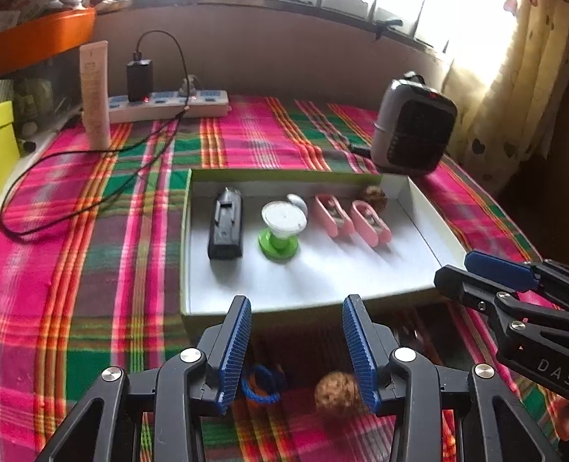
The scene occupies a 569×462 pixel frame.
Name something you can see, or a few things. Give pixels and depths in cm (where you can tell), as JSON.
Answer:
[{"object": "green-and-white spool", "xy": [280, 225], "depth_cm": 20.3}, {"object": "brown walnut", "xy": [374, 197], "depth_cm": 27.1}, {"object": "tall tube", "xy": [94, 95], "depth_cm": 24.7}, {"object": "blue ring", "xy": [259, 384]}, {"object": "grey heater", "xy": [414, 125], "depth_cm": 31.7}]

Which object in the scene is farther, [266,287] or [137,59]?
[137,59]

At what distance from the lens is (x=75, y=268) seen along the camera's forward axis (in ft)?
0.582

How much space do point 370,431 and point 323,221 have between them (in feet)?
0.597

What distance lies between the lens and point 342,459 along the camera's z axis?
11.9 cm

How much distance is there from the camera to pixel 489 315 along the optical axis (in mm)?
107

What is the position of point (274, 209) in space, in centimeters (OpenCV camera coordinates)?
(-0.8, -1.7, 21.6)

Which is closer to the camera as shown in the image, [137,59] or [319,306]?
[319,306]

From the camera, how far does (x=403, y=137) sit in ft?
1.078

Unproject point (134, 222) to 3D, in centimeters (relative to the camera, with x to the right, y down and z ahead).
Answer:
(-13.6, -0.8, 22.4)

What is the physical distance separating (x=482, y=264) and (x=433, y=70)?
73.5cm

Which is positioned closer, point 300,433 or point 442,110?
point 300,433

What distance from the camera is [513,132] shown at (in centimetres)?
61.5

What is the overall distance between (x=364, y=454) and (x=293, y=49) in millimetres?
682

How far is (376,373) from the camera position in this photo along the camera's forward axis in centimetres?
7.1

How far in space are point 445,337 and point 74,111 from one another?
0.675 meters

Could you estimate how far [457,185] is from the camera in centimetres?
40.6

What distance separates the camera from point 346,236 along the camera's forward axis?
0.255 meters
